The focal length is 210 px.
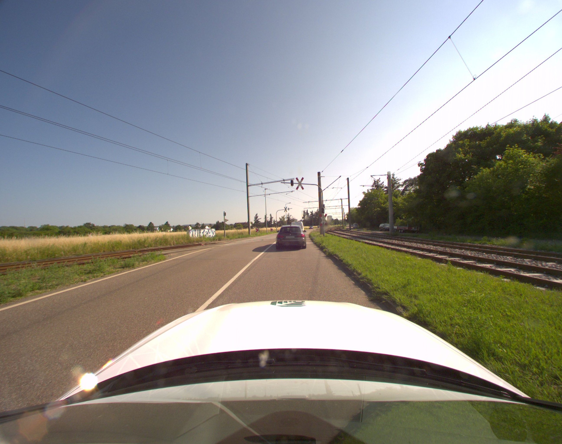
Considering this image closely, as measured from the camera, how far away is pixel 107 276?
6.50 meters

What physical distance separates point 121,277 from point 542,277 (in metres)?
11.3

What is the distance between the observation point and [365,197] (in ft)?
188

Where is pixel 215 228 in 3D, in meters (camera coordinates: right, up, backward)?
(-8.71, -0.96, -26.25)

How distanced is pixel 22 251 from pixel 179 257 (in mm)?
8613

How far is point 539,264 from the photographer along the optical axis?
625 cm

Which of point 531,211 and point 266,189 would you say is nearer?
point 531,211

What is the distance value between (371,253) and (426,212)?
2372cm

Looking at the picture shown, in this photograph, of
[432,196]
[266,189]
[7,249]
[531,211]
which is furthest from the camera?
[266,189]

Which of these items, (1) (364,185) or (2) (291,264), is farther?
(1) (364,185)

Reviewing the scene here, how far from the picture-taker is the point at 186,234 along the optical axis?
20.5 meters

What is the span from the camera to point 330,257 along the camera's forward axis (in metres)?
9.35

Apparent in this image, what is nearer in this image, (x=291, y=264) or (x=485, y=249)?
(x=291, y=264)

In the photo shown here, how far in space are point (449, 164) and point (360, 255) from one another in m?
25.4

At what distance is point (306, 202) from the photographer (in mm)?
53371

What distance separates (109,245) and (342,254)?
15398 millimetres

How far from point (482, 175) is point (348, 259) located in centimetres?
1890

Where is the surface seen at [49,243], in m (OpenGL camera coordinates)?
(-13.65, -1.31, -12.18)

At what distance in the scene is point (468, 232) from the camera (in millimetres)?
21019

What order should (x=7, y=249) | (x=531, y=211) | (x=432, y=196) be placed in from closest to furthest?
(x=7, y=249) → (x=531, y=211) → (x=432, y=196)

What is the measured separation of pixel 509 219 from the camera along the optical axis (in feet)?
58.2

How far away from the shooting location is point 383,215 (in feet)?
169

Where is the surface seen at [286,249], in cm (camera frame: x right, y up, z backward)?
(10, -168, -1244)
